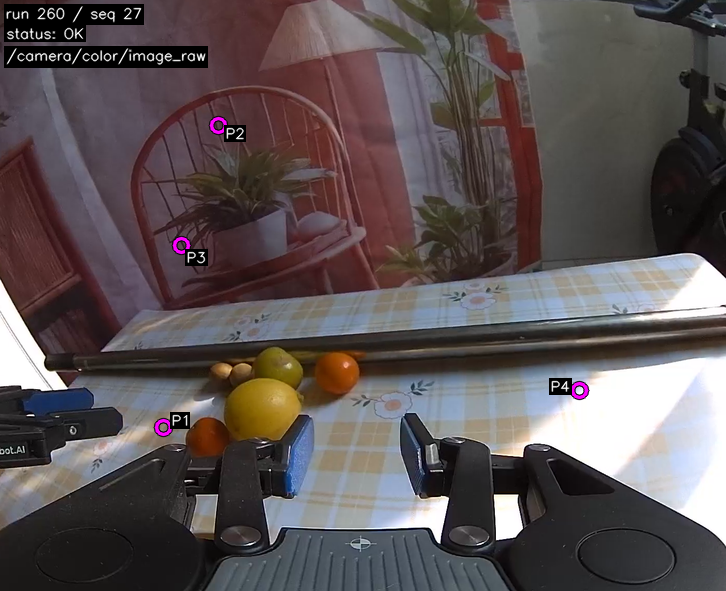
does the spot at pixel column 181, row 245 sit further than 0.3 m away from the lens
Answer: Yep.
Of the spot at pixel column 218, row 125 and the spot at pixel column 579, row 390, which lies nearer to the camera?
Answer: spot at pixel column 579, row 390
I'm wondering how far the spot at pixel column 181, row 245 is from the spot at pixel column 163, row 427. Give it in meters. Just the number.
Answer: 0.413
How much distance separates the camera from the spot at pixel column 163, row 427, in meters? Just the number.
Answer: 0.344
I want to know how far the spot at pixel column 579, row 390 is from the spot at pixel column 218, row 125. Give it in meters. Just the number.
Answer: 0.654
